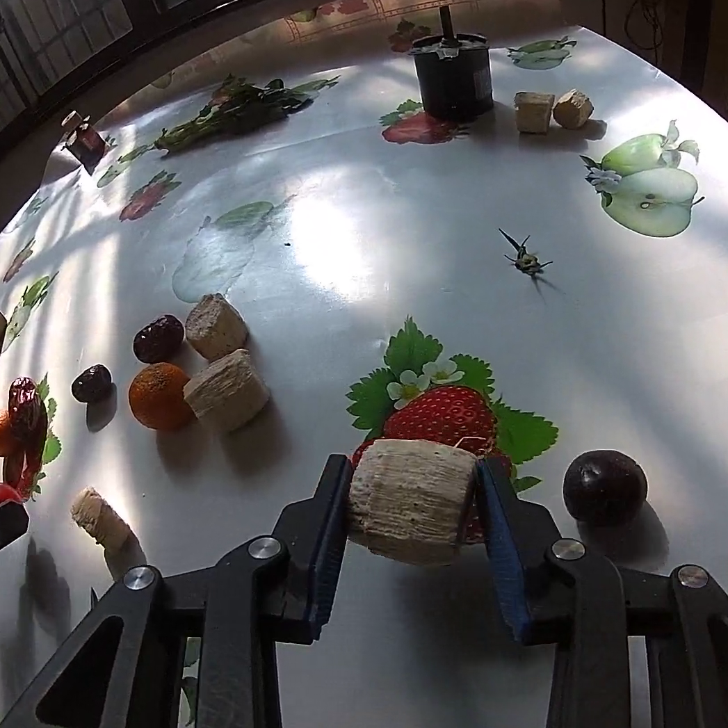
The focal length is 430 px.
If the beige chunk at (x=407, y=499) is the reference, is the black pot at (x=453, y=72) closer to the camera or farther away?
Options: closer | farther
Answer: farther
Should the black pot at (x=453, y=72) go down or up in the frame in order to reach the beige chunk?
Options: up | down
Answer: down
Does the beige chunk have a width above 7 cm?
Options: Yes | No
Answer: No
